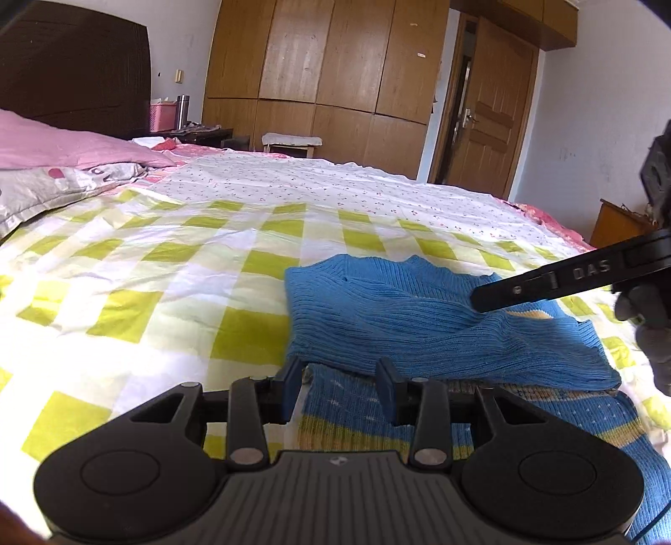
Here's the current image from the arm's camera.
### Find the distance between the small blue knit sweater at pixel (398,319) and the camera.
about 24.5cm

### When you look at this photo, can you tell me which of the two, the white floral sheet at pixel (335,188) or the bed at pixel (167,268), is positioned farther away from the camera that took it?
the white floral sheet

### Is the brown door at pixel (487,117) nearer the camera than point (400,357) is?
nope

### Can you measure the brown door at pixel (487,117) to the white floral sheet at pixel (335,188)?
about 248.4cm

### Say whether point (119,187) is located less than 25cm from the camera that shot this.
nope

